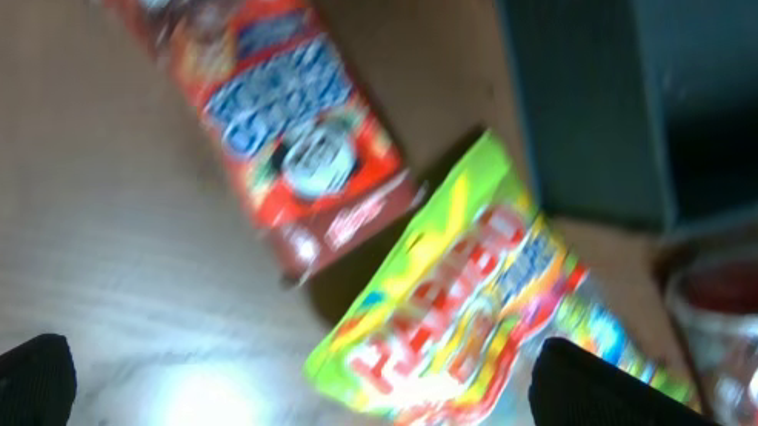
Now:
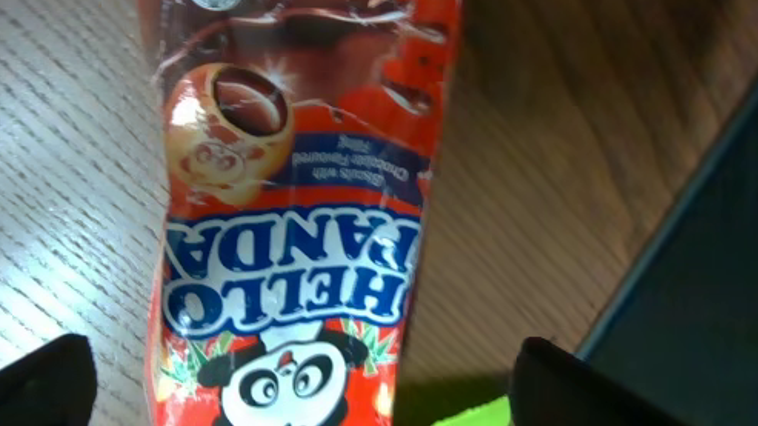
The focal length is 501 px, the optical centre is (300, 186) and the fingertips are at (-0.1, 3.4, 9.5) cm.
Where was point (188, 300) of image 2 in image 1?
[237, 138]
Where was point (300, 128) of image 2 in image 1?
[233, 29]
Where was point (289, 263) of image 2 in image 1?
[272, 96]
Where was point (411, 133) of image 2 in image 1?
[286, 4]
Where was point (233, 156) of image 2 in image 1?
[211, 57]
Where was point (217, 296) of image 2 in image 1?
[246, 127]
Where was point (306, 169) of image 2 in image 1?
[248, 46]
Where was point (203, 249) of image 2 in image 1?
[226, 108]
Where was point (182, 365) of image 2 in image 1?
[257, 174]
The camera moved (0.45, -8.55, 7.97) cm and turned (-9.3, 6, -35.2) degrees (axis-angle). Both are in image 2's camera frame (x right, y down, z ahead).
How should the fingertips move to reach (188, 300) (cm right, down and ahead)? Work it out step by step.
Same point in image 1: (237, 138)
Lens distortion: small
Without the rotation = (237, 138) rotated by (9.3, -6, 35.2) degrees = (250, 12)
Disparity in y = 12 - 300 = -288 px
Pixels from centre = 12 - 186 = -174 px
Depth = (focal length * move down - pixels from centre * move ahead) / disparity = (501 * (-8.55) - (-174) * 7.97) / (-288) = (-4283.55 - (-1386.78)) / (-288) = -2896.77 / (-288) = 10.1 cm
Right of the camera = (x - centre x) * depth / focal length = (188 - 300) * 10.1 / 501 = -2.3 cm
Down from the camera = (y - centre y) * depth / focal length = (300 - 186) * 10.1 / 501 = 2.3 cm
From the fingertips = (right, down, depth) - fingertips = (-2.3, 2.3, 10.1) - (-0.1, 3.4, 9.5) = (-2.2, -1.1, 0.6) cm
Is that point where the fingertips would close? maybe
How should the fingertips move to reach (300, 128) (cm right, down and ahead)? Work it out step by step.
Same point in image 1: (233, 29)
Lens distortion: small
Without the rotation = (233, 29) rotated by (9.3, -6, 35.2) degrees = (313, -90)
Disparity in y = -90 - 128 = -218 px
Pixels from centre = -90 - 186 = -276 px
Depth = (focal length * move down - pixels from centre * move ahead) / disparity = (501 * (-8.55) - (-276) * 7.97) / (-218) = (-4283.55 - (-2199.72)) / (-218) = -2083.83 / (-218) = 9.6 cm
Right of the camera = (x - centre x) * depth / focal length = (300 - 300) * 9.6 / 501 = 0.0 cm
Down from the camera = (y - centre y) * depth / focal length = (128 - 186) * 9.6 / 501 = -1.1 cm
From the fingertips = (right, down, depth) - fingertips = (0.0, -1.1, 9.6) - (-0.1, 3.4, 9.5) = (0.1, -4.5, 0.1) cm
Is that point where the fingertips would close? no
